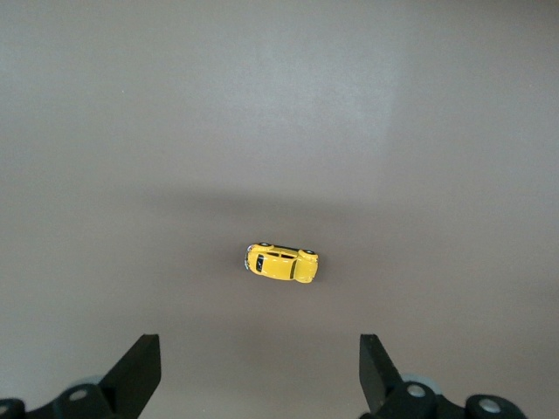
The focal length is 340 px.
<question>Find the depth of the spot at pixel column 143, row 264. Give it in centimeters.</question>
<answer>I'd say 52.9 cm.</answer>
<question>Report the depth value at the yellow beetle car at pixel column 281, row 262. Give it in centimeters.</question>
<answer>Roughly 48.7 cm from the viewpoint.</answer>
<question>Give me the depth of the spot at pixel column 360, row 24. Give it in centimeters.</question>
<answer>Depth: 45.5 cm.</answer>
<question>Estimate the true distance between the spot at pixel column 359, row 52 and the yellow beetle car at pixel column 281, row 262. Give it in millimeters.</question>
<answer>Straight line: 311 mm.</answer>
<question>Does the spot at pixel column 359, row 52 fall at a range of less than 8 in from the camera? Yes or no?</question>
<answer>No</answer>
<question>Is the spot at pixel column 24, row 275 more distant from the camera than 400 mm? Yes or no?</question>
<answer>Yes</answer>
